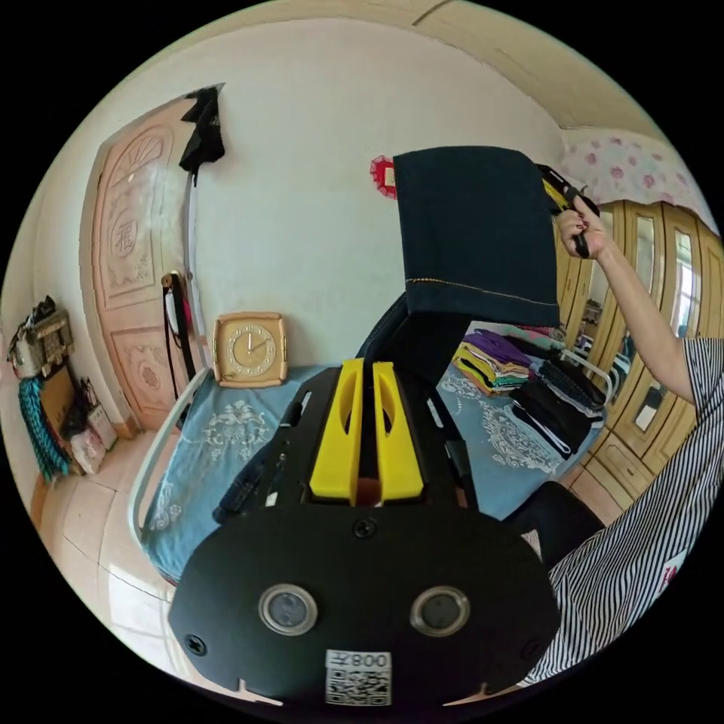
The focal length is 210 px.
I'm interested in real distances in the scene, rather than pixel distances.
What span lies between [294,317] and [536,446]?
175.5 cm

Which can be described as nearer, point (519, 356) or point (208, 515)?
point (208, 515)

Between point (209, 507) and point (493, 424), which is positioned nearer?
point (209, 507)

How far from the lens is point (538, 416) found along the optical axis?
96.5 cm

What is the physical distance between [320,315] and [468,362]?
1231 mm

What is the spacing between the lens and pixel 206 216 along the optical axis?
0.96 m

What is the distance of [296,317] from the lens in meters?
1.45

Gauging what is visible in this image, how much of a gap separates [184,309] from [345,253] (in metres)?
1.21

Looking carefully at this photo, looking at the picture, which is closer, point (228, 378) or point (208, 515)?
point (208, 515)

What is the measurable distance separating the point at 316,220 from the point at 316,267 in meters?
0.32

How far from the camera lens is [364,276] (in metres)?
1.45

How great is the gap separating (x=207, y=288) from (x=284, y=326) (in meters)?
0.64

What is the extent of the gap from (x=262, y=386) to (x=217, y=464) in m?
0.65

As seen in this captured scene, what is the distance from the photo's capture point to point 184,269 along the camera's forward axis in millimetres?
1042

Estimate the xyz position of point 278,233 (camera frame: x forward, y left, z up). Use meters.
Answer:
(1.166, 0.564, 0.890)

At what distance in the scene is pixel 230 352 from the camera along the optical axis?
51.46 inches

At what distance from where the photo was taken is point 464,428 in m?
1.12

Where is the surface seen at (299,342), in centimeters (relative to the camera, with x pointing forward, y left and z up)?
(153.7, 48.9, 19.7)

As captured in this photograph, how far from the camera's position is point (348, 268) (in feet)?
4.58

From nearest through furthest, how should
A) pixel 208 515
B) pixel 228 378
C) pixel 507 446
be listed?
pixel 208 515
pixel 507 446
pixel 228 378

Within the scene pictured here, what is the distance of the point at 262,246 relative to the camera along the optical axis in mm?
1173

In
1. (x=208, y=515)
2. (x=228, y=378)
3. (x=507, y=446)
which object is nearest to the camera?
(x=208, y=515)

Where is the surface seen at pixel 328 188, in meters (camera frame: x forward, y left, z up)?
(1.106, 0.241, 1.207)
